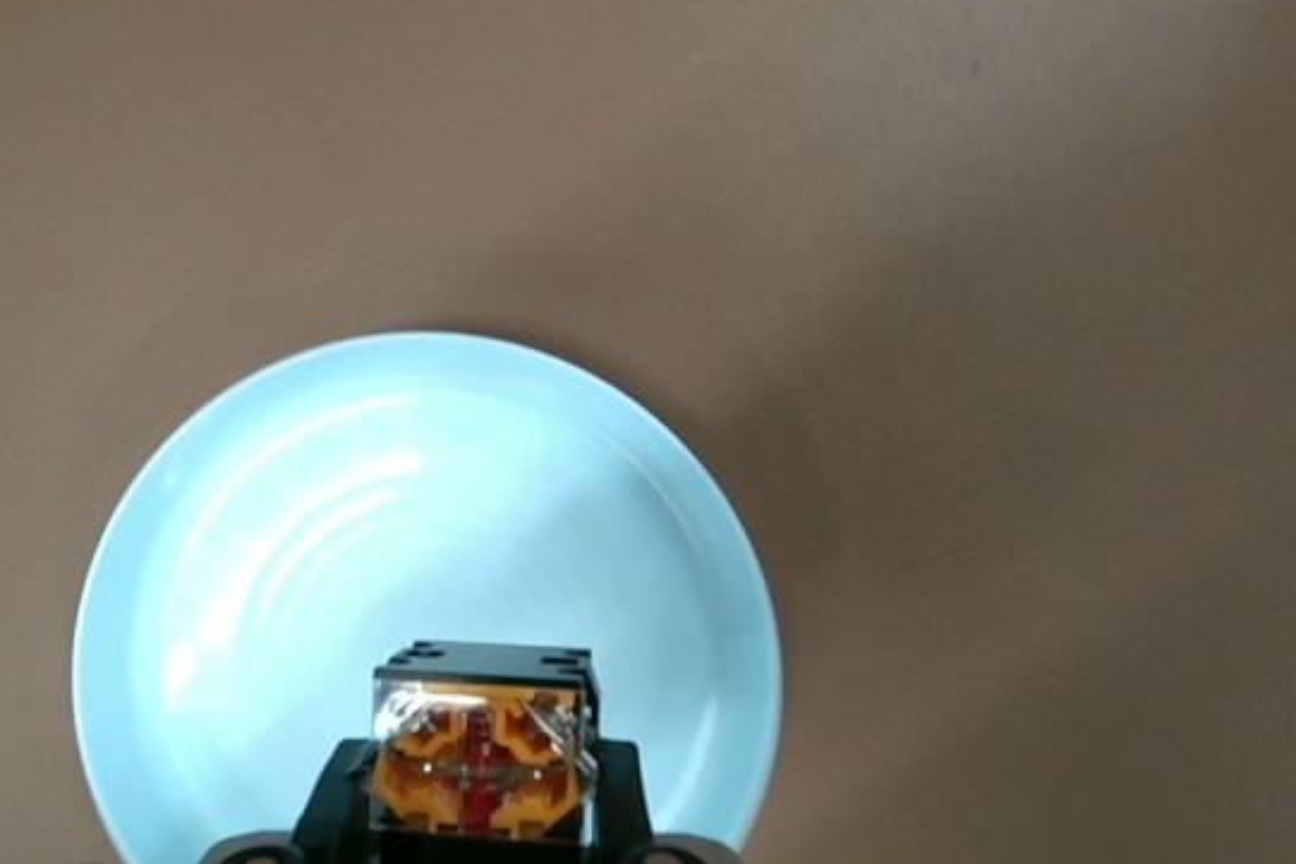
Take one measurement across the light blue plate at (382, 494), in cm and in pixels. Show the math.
Real size ~ 18.2 cm
Edge pixels: (78, 631), (760, 572)
Size in the image = sqrt((760 - 78)**2 + (631 - 572)**2) = 685 px
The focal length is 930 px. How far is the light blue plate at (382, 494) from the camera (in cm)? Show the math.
Distance from the camera = focal length * real size / size in the image = 930 * 18.2 / 685 = 24.7 cm
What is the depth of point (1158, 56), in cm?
25.4
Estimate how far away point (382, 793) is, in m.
0.144
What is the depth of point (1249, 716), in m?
0.267
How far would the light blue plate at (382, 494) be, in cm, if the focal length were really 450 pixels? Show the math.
Distance from the camera = focal length * real size / size in the image = 450 * 18.2 / 685 = 12.0 cm
